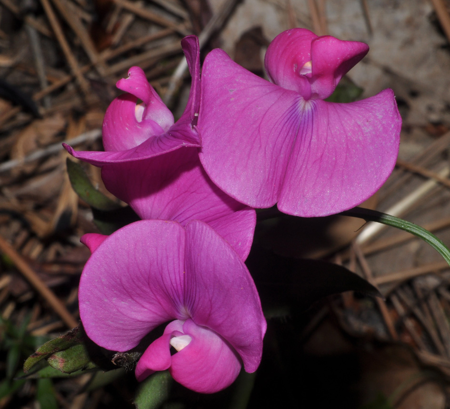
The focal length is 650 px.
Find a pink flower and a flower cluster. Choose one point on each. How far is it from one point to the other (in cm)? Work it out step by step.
Pink flower: pixel (164, 159), depth ≈ 8.8 cm
Flower cluster: pixel (222, 197), depth ≈ 8.8 cm
Difference in the image plane ≈ 0.9 cm
Depth difference = 8.8 - 8.8 = 0.0 cm
Straight-line distance = sqrt(difference in the image plane^2 + depth difference^2) = sqrt(0.9^2 + 0.0^2) = 0.9 cm
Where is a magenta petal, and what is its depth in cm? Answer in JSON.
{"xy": [293, 142], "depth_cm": 8.7}
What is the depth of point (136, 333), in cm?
8.9
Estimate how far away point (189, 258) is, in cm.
8.3
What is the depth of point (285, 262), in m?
0.101
